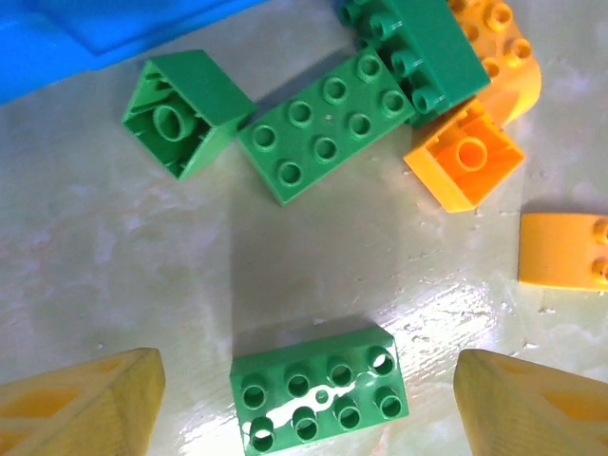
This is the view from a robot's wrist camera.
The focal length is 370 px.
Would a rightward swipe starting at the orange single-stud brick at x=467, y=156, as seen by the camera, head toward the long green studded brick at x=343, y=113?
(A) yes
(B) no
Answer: B
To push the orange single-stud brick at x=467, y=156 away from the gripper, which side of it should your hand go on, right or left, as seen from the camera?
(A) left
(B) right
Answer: A
